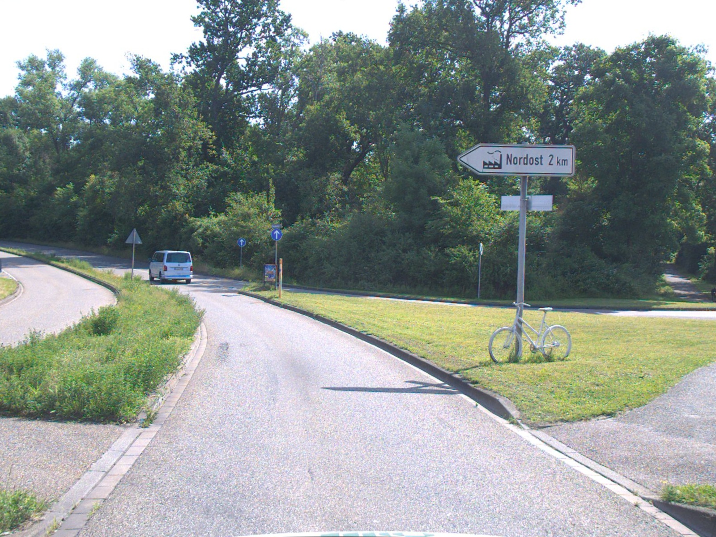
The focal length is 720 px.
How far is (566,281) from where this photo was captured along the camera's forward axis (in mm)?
41848

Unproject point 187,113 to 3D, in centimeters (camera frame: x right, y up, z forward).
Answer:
(-1667, 1443, 7031)

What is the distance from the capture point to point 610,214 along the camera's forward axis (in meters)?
47.7

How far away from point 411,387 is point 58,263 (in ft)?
184

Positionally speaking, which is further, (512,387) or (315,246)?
(315,246)

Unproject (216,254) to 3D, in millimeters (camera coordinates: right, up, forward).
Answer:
(-11304, 1080, 57497)

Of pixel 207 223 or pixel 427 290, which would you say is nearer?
pixel 427 290

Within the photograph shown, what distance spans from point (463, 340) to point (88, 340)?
8.49 meters

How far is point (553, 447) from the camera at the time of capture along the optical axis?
728 cm

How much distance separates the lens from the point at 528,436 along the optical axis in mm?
7772

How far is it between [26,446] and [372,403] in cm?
434

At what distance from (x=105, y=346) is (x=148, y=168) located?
62770 millimetres

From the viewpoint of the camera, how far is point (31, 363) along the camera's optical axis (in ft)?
29.0

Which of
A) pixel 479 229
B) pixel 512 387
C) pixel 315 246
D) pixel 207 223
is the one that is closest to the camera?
pixel 512 387

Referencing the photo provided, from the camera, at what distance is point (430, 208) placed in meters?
46.7

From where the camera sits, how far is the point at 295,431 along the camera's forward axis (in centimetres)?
759

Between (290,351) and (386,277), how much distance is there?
95.5 ft

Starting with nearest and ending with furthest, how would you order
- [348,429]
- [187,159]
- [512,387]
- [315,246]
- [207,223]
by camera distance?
[348,429] → [512,387] → [315,246] → [207,223] → [187,159]

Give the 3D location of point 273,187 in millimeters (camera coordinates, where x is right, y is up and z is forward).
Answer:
(-6665, 6078, 56577)

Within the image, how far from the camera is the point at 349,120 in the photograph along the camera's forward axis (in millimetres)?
70057

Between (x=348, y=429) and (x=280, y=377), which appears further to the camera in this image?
(x=280, y=377)

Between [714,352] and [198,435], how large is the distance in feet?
38.7

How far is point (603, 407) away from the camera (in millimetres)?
8681
